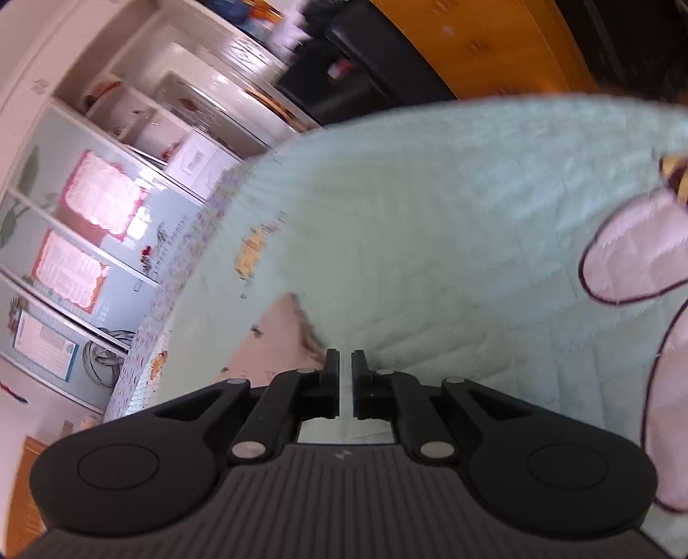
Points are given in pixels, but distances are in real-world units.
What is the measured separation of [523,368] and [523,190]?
0.248 ft

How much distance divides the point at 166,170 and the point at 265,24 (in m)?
1.253

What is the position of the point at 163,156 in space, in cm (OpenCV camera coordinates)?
(-133.1, -92.3, 195.0)

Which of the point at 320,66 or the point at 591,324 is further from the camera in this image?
the point at 320,66

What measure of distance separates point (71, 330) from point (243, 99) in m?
3.075

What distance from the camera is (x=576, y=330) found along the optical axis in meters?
0.083

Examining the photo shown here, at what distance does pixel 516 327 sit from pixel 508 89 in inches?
37.08

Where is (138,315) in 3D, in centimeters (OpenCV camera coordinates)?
(-159.8, 25.4, 210.0)

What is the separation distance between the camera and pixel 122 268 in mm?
1938

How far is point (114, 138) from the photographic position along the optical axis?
5.276 feet

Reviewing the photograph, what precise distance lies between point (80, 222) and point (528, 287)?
2549 millimetres

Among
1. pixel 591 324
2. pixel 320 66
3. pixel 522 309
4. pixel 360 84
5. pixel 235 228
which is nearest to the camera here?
pixel 591 324

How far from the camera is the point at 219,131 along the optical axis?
9.997 ft

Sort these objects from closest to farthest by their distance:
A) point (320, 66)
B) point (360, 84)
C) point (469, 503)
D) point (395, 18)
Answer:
point (469, 503)
point (395, 18)
point (360, 84)
point (320, 66)

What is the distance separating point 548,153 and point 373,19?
87.3cm

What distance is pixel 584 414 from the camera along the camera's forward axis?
0.228 ft

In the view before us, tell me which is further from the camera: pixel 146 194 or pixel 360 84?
pixel 146 194

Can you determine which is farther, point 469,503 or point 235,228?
point 235,228

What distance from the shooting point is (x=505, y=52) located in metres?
0.602

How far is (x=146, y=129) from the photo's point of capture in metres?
2.032

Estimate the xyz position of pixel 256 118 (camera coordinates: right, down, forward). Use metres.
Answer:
(-1.035, -1.924, 3.307)

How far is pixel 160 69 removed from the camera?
232.6 centimetres

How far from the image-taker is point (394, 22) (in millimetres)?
695
